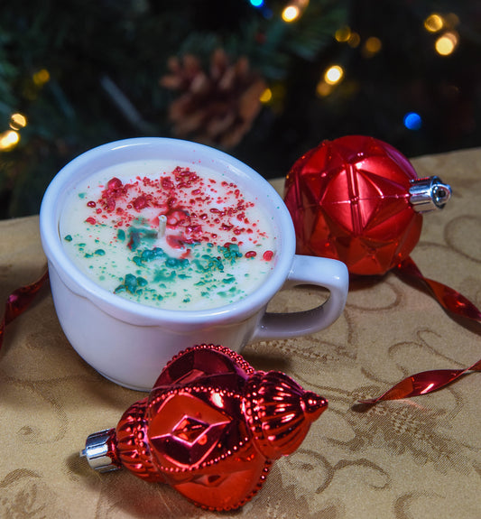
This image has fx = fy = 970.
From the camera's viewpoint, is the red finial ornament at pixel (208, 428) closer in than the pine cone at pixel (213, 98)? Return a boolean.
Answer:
true
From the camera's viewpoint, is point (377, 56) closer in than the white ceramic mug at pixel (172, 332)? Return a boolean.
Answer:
false
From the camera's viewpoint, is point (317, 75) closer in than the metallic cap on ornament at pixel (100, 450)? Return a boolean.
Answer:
false
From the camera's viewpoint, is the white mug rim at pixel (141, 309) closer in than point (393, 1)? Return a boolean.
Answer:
true
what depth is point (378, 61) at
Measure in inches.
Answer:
Around 23.8 in.
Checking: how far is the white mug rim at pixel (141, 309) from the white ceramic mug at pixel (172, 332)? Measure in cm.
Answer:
approx 1.5 cm
